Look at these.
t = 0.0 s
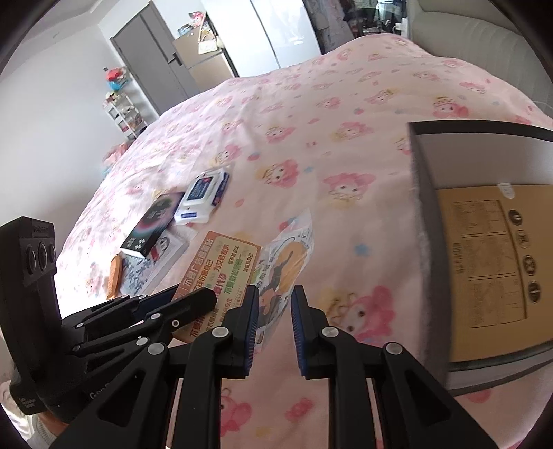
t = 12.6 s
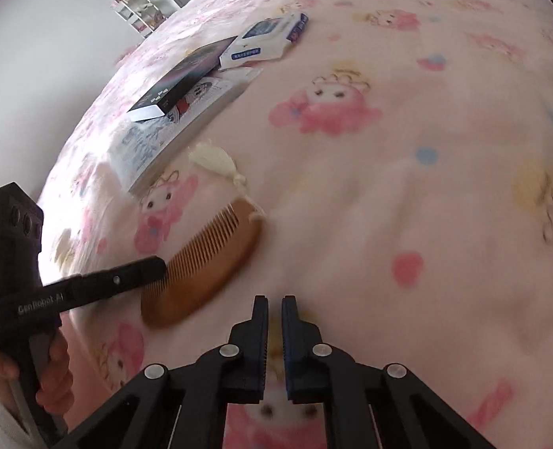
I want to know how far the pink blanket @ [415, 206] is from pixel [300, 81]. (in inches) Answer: 6in.
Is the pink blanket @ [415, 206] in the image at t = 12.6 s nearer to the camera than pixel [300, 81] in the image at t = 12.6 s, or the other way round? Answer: The pink blanket @ [415, 206] in the image at t = 12.6 s.
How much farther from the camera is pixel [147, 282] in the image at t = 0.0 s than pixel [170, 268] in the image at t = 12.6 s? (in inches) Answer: 7in.
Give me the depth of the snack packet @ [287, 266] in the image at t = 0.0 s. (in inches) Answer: 6in.
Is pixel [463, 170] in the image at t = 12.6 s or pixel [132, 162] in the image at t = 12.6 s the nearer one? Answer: Pixel [463, 170] in the image at t = 12.6 s.
